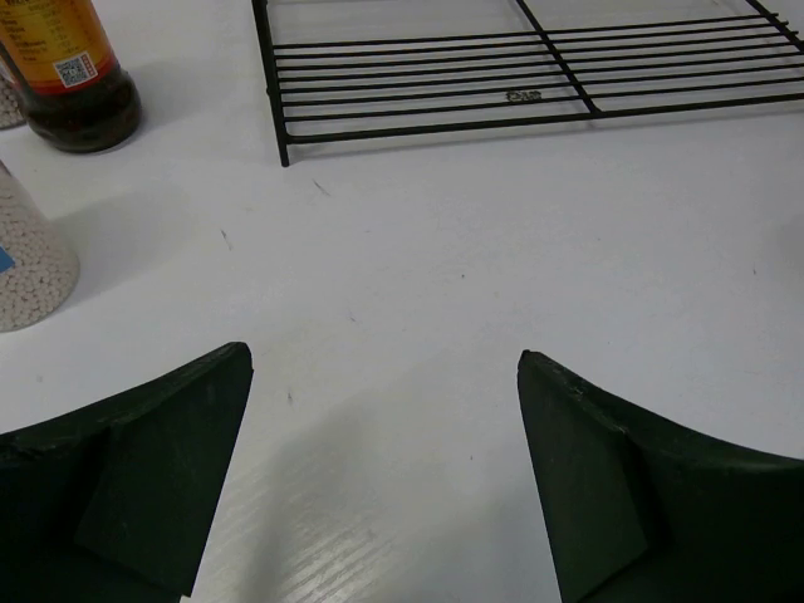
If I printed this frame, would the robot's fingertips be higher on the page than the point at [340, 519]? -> Yes.
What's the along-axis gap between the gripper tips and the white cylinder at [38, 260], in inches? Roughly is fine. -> About 3 in, forward only.
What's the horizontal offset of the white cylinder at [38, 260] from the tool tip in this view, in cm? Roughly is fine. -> Around 16 cm to the left.
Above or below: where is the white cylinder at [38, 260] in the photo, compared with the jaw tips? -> In the photo, the white cylinder at [38, 260] is above the jaw tips.
